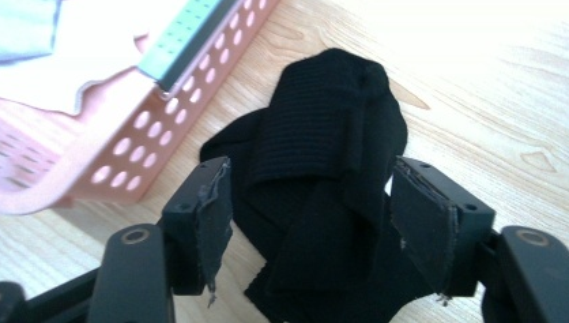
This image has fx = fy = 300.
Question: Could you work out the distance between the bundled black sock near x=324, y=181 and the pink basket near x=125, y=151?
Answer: ~10 centimeters.

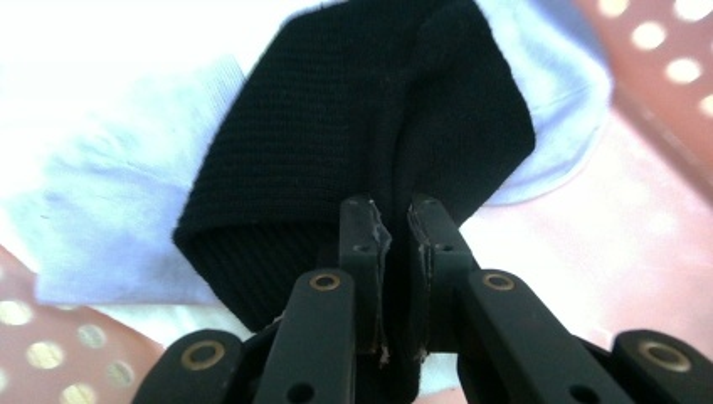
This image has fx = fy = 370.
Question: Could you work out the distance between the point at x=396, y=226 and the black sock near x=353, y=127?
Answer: ~3 centimeters.

